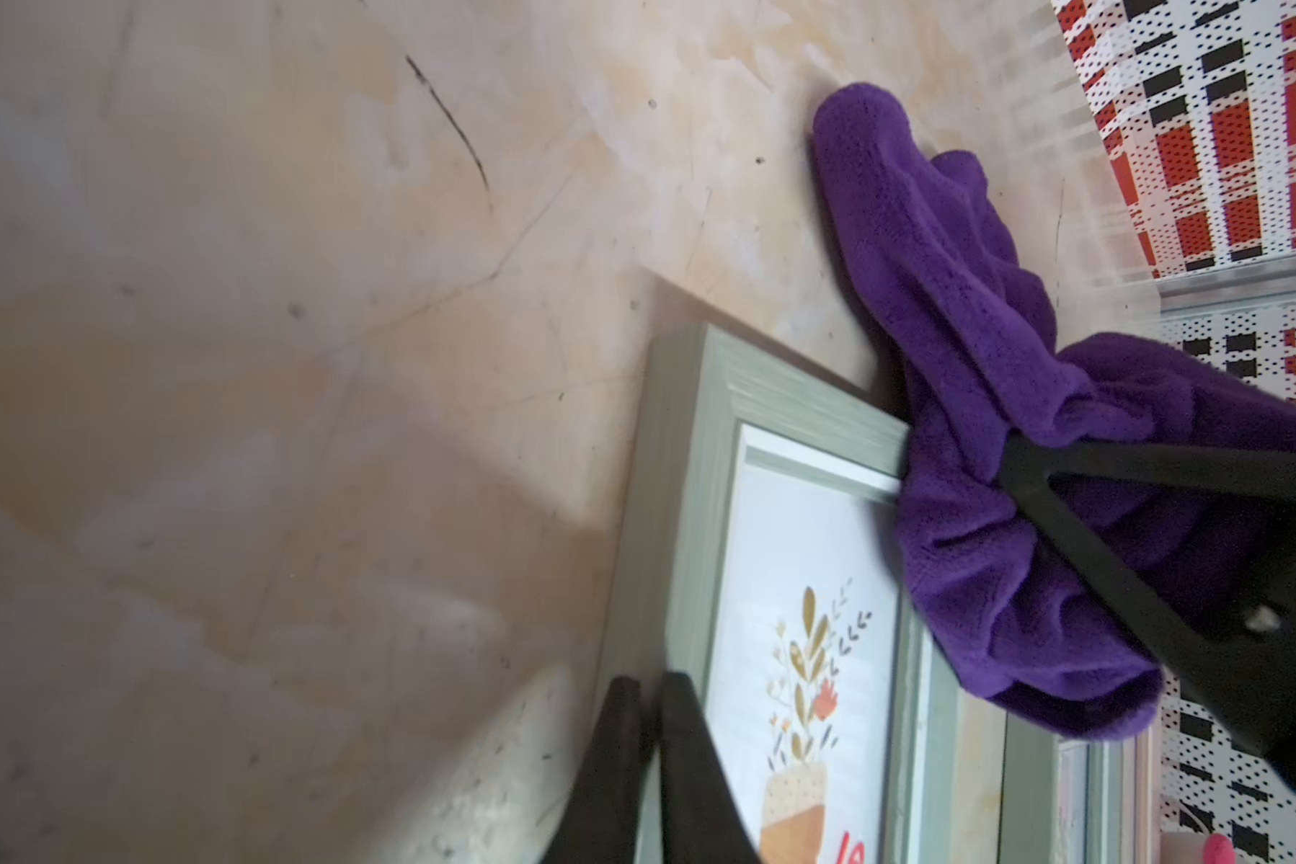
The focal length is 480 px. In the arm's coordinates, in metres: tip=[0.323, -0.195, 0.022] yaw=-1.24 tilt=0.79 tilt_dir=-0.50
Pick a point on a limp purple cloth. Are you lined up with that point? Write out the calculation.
Limp purple cloth: at (1039, 649)
Going straight down, the gripper lands at: (604, 672)
Error right in the image: about 0.128 m
Error up in the image: about -0.013 m, ignoring height (the point only appears above the landing spot because of the viewpoint)
Image right, in the arm's axes = (cos(yaw), sin(yaw)) = (cos(-1.24), sin(-1.24)) = (0.325, -0.946)
Image up, in the arm's axes = (-sin(yaw), cos(yaw)) = (0.946, 0.325)
Move = error right * image right + error up * image up = 0.128 * (0.325, -0.946) + (-0.013) * (0.946, 0.325) = (0.029, -0.125) m
Target = tip + move = (0.323, -0.195) + (0.029, -0.125) = (0.352, -0.320) m
Distance to move = sqrt(0.029^2 + (-0.125)^2) = 0.128 m
Lined up (within 0.02 m)? 0.128 >= 0.02, so no
